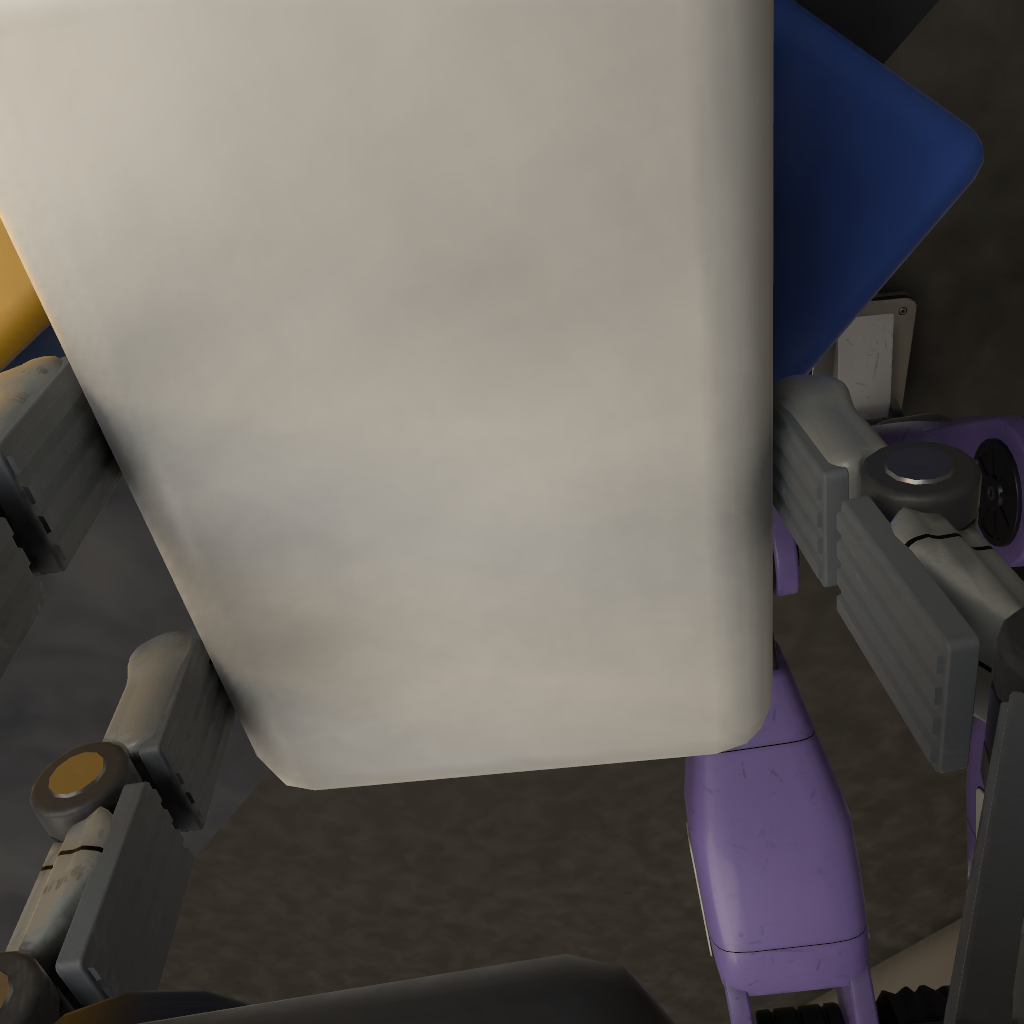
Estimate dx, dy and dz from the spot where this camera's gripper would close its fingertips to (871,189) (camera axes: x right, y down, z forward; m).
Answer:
(0.068, -0.057, 0.007)

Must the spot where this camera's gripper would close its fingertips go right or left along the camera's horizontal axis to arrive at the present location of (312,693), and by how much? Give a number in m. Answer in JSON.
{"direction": "left", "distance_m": 0.026}

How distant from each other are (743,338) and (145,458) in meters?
0.085

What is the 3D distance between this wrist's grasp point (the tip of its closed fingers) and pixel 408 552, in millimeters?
11

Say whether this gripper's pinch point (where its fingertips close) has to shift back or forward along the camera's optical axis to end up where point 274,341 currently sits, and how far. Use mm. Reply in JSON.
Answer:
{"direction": "back", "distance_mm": 27}

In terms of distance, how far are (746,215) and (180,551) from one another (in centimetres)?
9.5

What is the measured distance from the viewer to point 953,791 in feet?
4.790

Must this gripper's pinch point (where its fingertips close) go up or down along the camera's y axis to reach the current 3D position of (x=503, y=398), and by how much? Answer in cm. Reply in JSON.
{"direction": "up", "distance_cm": 1.9}

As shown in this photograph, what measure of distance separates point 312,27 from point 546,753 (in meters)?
0.122

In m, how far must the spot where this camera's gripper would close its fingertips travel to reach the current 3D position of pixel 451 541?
0.008

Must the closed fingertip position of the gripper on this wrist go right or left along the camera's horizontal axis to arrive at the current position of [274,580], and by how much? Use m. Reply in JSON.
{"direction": "left", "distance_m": 0.029}

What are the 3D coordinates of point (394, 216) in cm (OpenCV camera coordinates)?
(-1.4, -3.6, 11.7)

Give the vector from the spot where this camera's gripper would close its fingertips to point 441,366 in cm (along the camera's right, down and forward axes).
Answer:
(-0.1, -2.2, -2.6)

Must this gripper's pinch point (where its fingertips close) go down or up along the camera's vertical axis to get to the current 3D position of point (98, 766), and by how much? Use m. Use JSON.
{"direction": "down", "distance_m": 0.035}

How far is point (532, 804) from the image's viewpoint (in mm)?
1489

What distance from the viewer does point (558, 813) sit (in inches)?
59.12

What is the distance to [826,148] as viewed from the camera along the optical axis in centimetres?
15.7

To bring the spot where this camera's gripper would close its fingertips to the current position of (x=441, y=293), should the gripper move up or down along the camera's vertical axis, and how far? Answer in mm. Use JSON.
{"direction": "up", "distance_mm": 31}

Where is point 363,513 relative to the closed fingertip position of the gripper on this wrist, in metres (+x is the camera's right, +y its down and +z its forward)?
(-0.014, -0.003, -0.011)

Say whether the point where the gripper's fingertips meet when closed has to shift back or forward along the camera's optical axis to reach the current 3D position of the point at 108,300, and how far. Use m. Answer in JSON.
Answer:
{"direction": "back", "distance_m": 0.030}
